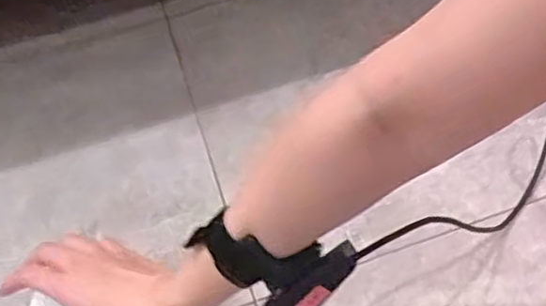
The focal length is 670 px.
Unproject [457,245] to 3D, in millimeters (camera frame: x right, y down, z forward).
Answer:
(165, 83, 587)

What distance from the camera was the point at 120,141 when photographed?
71.8 centimetres

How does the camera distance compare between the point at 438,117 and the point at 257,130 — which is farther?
the point at 257,130

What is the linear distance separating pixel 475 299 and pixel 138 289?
27.3cm

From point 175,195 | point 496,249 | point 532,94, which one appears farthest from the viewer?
point 175,195

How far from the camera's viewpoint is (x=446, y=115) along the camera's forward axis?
304mm

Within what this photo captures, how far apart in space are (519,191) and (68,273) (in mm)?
388

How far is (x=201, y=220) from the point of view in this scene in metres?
0.665

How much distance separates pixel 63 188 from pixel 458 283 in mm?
388

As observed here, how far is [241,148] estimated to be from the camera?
703 mm

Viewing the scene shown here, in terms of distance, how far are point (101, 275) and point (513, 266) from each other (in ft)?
1.106

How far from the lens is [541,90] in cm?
28.1

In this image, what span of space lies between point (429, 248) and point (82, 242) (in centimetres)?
28.9

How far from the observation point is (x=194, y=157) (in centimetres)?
71.7

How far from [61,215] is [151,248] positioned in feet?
0.321

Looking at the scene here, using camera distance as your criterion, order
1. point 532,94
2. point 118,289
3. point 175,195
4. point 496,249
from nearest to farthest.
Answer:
point 532,94 < point 118,289 < point 496,249 < point 175,195

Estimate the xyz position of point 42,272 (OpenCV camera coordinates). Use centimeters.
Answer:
(-16.8, 9.0, 52.3)

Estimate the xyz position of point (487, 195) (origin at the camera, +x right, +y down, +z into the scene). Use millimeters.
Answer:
(196, 38, 596)

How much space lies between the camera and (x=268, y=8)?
0.849 meters

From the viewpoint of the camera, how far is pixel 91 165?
70.5cm

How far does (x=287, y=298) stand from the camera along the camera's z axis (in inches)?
17.82

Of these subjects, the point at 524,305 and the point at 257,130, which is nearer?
the point at 524,305

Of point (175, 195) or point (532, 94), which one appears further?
point (175, 195)
